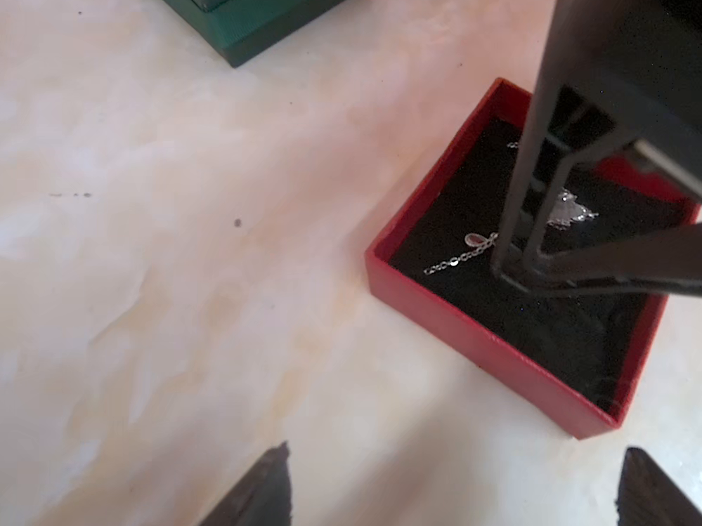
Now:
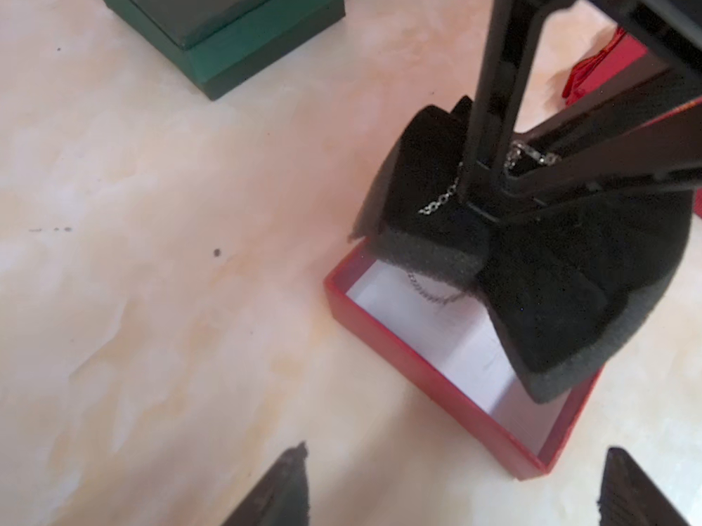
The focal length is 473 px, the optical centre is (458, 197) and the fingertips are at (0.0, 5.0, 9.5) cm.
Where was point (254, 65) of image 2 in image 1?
[277, 32]
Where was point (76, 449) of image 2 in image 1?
[95, 418]
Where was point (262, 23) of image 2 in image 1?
out of view
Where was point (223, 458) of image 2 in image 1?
[240, 434]
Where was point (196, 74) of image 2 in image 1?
[218, 40]
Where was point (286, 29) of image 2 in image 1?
out of view
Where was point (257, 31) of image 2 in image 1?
out of view
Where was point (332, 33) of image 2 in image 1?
[357, 0]
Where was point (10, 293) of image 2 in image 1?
[30, 259]
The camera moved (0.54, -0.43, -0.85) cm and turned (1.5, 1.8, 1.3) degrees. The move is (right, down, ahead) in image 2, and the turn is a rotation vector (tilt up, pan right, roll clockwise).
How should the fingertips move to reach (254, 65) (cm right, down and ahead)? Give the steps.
In image 1: (277, 32)
Lens distortion: small, but non-square pixels can throw off triangulation
Depth by eye ≈ 21.3 cm
Right of the camera ≈ -9.2 cm
Down from the camera ≈ -5.6 cm
From the fingertips = (right, down, depth) − fingertips = (-9.2, -5.6, 21.3) − (0.0, 5.0, 9.5) = (-9.2, -10.6, 11.8) cm
Between the fingers? no
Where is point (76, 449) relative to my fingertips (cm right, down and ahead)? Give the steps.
In image 1: (95, 418)
Lens distortion: small
Without the rotation = (95, 418) rotated by (-1.5, -1.8, -1.3) degrees = (71, 448)
Disparity in x = 71 − 76 = -5 px, too small to triangulate
Depth by eye ≈ 14.1 cm
Right of the camera ≈ -11.4 cm
Down from the camera ≈ 7.1 cm
From the fingertips = (right, down, depth) − fingertips = (-11.4, 7.1, 14.1) − (0.0, 5.0, 9.5) = (-11.4, 2.1, 4.6) cm
Between the fingers? no
